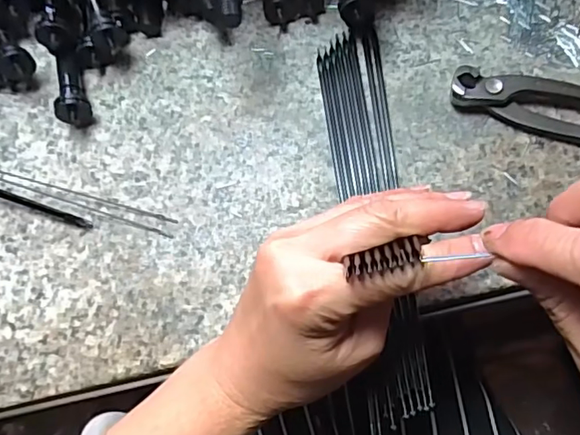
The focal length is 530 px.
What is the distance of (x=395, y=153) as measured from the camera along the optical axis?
0.320 metres

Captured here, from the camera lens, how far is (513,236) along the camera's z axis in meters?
0.166

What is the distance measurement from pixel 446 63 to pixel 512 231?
0.199m

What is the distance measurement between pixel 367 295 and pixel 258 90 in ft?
0.650

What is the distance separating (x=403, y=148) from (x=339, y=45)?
0.084 metres

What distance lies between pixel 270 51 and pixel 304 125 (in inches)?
2.37

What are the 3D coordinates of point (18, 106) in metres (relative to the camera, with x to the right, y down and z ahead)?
(-0.169, -0.071, 0.378)

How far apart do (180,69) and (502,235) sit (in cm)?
26.2

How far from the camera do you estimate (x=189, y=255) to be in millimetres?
323

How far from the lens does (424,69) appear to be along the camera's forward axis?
33.6 centimetres

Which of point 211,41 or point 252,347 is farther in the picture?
point 211,41

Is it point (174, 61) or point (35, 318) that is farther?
point (174, 61)

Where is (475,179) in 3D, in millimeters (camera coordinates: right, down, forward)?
(113, -23, 306)

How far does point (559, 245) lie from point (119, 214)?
0.853 feet

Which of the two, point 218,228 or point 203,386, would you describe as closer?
point 203,386

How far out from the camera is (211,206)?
1.083 feet

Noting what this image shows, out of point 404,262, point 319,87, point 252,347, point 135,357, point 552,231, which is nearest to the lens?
point 552,231

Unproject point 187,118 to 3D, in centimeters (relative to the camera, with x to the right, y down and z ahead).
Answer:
(-6.2, -6.3, 35.3)

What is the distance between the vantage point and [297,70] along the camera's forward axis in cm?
35.1

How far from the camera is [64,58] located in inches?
14.21

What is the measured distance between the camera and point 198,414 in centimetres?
23.5

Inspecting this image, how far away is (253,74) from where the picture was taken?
35.6 centimetres

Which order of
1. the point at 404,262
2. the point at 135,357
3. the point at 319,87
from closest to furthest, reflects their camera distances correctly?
the point at 404,262, the point at 135,357, the point at 319,87
